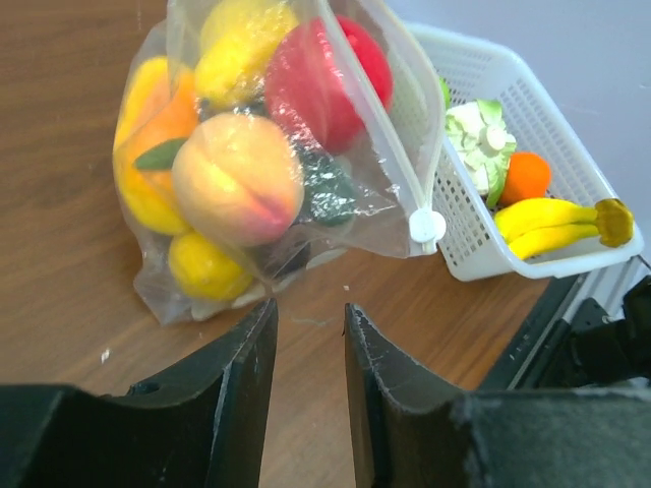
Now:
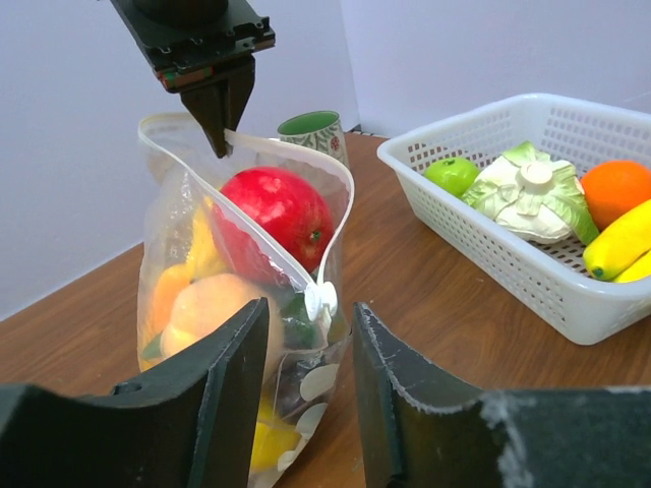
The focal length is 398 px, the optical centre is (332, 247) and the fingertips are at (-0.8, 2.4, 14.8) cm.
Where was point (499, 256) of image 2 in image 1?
[455, 195]
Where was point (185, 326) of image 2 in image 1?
[231, 171]
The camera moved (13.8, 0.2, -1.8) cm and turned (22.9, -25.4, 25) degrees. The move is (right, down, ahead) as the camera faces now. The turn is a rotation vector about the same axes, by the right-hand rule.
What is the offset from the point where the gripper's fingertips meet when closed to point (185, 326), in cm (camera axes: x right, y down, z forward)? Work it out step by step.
Match in image 1: (231, 171)
Lens distortion: small
Without the rotation = (231, 171) rotated by (-22.9, 25.4, -25) degrees = (420, 341)
Shift in x = 420 - 185 = 235 px
Pixels from centre = 420 - 332 = 88 px
Depth = (focal length * move right - pixels from centre * move ahead) / shift = (398 * 13.8 - 88 * (-1.8)) / 235 = (5492.4 - (-158.4)) / 235 = 5650.8 / 235 = 24.0 cm
Right of the camera = (x - centre x) * depth / focal length = (185 - 332) * 24.0 / 398 = -8.9 cm
Down from the camera = (y - centre y) * depth / focal length = (326 - 247) * 24.0 / 398 = 4.8 cm
Offset = (right, down, depth) - fingertips = (-8.9, 4.8, 24.0) - (-0.8, 2.4, 14.8) = (-8.1, 2.4, 9.2) cm
Would the fingertips close on that exact spot? no
